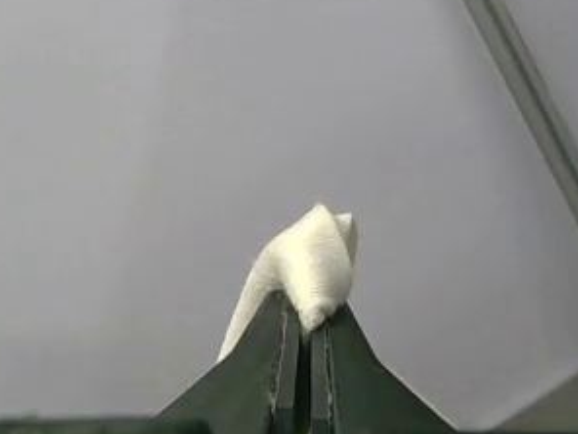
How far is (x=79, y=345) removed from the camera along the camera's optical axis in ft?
2.934

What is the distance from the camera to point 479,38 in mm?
839

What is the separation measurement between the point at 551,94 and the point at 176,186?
426 mm

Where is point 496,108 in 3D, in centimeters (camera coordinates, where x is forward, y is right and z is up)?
(86.8, 23.9, 12.4)

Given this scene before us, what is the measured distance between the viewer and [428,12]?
0.823m

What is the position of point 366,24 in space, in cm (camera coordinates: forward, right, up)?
(81.8, 8.3, 20.6)

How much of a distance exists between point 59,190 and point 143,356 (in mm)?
221

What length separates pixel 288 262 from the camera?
0.140 meters

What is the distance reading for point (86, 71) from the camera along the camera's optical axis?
2.612 ft

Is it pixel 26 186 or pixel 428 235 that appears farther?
pixel 428 235

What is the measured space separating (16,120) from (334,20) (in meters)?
0.348

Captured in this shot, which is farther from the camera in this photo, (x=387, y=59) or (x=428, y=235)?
(x=428, y=235)

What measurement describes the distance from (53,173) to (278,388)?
77.7cm

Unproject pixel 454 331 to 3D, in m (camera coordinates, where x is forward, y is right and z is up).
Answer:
(0.956, 0.209, -0.144)

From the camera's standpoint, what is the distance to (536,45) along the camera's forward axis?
78.7cm

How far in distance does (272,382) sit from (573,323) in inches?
37.91

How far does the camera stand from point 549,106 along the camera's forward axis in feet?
2.757

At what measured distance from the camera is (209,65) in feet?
2.659

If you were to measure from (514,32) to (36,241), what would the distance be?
56.8 cm

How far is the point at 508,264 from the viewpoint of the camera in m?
0.935
